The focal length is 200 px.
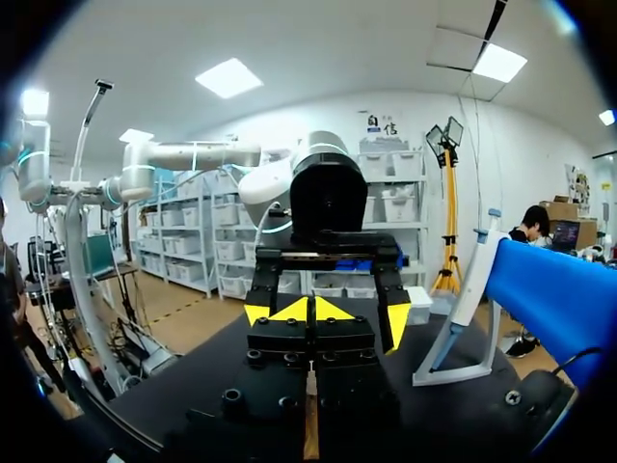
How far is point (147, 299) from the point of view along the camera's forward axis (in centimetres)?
199.2

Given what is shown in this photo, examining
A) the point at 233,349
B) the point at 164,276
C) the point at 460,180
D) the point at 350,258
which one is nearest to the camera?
the point at 350,258

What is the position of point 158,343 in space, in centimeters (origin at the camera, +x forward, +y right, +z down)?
(79.6, -92.3, 71.1)

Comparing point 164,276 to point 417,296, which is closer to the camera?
point 417,296

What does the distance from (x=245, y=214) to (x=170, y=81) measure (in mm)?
1937

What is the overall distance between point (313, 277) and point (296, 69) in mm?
2273

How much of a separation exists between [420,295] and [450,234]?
1329mm

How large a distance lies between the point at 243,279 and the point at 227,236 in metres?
0.887

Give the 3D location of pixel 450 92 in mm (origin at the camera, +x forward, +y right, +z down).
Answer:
(1766, 1807, -1741)

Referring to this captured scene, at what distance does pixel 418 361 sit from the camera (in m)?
0.301

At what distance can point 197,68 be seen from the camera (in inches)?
55.88

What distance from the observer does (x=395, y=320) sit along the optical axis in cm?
12.4

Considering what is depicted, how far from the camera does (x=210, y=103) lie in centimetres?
222.4

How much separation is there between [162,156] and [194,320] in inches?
74.92

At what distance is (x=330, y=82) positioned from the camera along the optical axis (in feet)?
6.629

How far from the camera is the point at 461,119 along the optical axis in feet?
5.946

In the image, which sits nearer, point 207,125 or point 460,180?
point 460,180

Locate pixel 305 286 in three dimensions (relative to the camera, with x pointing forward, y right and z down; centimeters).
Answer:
(200.3, -7.6, 62.6)

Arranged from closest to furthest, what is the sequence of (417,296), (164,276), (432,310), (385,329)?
1. (385,329)
2. (432,310)
3. (417,296)
4. (164,276)

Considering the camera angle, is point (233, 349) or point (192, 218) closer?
point (233, 349)

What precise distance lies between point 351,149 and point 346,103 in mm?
664

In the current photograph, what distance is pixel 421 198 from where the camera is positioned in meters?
1.909

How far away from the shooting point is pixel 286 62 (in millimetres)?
1617
